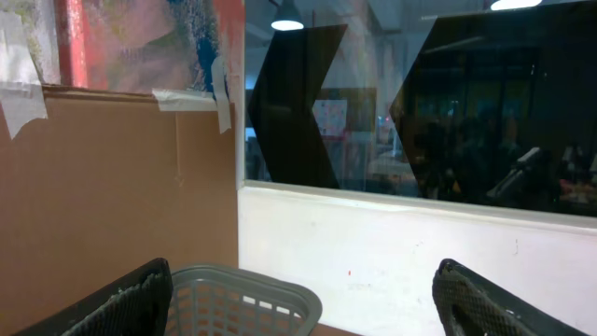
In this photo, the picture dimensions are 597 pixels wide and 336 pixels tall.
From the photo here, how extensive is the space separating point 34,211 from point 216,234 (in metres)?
0.43

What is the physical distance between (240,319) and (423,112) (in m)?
0.60

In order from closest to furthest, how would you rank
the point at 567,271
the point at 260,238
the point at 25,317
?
the point at 25,317, the point at 567,271, the point at 260,238

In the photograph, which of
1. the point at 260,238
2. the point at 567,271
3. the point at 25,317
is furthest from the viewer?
the point at 260,238

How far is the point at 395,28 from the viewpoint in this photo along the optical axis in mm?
718

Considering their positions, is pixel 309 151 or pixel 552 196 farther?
pixel 309 151

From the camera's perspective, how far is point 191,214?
721 mm

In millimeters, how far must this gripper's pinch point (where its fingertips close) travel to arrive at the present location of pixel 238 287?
507

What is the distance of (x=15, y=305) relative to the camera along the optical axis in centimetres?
42.1

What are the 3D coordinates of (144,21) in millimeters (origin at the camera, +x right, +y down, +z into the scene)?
(-299, -281, 573)

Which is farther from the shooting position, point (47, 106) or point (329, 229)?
point (329, 229)

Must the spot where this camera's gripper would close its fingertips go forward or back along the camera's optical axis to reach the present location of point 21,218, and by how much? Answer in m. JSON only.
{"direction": "forward", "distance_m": 0.324}

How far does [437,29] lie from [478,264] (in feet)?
1.77

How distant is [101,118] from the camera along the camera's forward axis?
1.667ft

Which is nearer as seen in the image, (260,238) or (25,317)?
(25,317)

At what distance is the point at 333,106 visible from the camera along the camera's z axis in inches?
31.45

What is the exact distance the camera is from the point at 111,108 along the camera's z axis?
1.718 ft

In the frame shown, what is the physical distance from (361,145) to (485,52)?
1.107ft

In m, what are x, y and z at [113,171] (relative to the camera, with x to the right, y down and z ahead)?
(-0.333, 0.005, 0.534)

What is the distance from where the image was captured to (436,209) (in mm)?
708

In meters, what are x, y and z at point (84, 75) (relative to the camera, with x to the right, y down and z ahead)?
(-0.349, -0.151, 0.485)

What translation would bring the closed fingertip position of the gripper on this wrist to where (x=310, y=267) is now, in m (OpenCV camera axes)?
(0.027, 0.240, 0.741)

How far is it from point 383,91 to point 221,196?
0.50 m

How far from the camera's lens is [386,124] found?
29.58 inches

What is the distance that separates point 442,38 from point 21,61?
2.523ft

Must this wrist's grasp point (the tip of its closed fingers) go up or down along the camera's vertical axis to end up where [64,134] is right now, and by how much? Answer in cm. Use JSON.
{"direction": "up", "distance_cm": 8.5}

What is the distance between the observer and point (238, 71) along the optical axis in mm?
850
